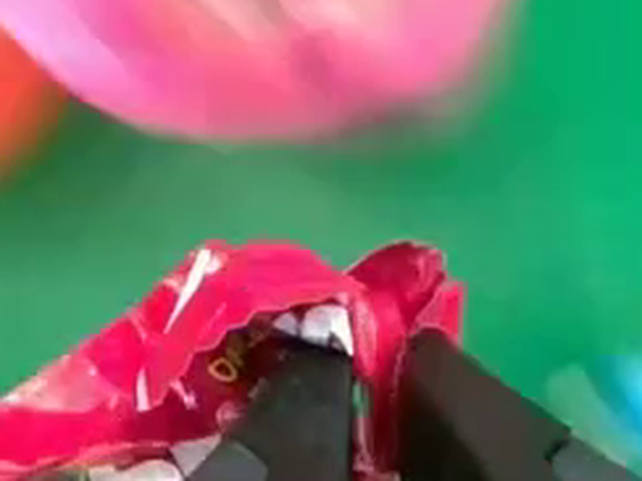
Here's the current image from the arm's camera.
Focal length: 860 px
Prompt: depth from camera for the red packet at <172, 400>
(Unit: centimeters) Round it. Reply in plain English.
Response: The range from the camera to the red packet at <172, 400> is 10cm.

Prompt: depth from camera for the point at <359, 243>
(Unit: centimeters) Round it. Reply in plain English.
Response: The range from the camera to the point at <359, 243> is 29cm.

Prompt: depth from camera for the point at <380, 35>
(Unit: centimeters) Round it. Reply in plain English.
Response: The range from the camera to the point at <380, 35> is 21cm.

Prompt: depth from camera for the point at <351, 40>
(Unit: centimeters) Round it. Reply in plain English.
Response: The range from the camera to the point at <351, 40> is 21cm.

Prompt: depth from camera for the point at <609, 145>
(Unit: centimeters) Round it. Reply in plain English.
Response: The range from the camera to the point at <609, 145> is 27cm.

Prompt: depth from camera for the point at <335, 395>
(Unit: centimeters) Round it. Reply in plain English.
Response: The range from the camera to the point at <335, 395> is 9cm.

